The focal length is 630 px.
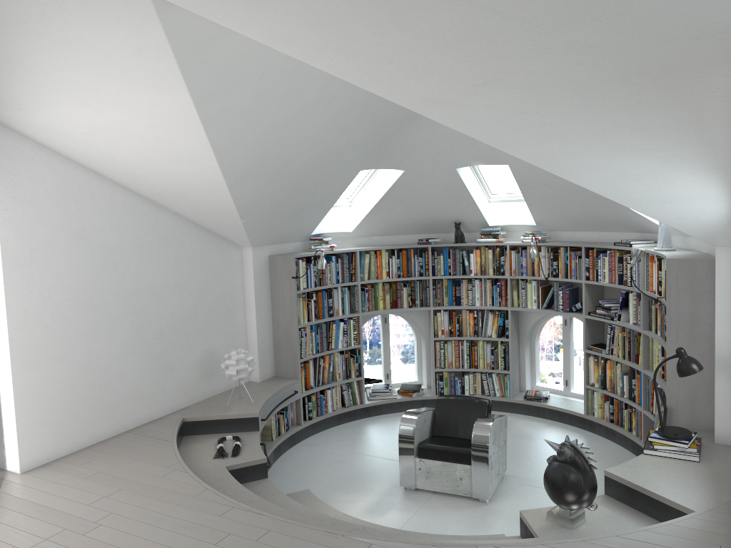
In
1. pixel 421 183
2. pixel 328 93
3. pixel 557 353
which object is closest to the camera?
pixel 328 93

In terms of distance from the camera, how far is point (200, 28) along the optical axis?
321 centimetres

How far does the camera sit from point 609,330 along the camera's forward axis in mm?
6581

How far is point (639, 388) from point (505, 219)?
2471 millimetres

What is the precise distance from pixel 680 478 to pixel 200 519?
3.11 meters

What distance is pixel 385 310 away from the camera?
7661 mm

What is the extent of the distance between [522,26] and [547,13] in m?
0.12

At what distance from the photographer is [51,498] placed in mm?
4260

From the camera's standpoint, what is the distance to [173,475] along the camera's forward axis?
4549mm

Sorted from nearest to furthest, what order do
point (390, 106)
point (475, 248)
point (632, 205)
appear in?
point (632, 205) < point (390, 106) < point (475, 248)

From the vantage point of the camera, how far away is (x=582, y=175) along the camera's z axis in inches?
152

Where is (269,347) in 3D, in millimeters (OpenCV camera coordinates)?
(-1067, 1032, 7029)

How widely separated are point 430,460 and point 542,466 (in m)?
1.27

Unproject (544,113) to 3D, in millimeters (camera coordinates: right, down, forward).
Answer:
(917, -724, 3245)

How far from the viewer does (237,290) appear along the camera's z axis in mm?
6751

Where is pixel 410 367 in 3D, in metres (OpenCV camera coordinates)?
(1.86, 4.69, 26.32)

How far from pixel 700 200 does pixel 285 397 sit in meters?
4.44

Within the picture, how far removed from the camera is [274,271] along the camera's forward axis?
22.9 ft

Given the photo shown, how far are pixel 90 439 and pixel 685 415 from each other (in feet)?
15.8

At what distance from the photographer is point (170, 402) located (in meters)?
5.95

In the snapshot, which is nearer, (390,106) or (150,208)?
(390,106)

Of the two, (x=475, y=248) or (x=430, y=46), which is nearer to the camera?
(x=430, y=46)
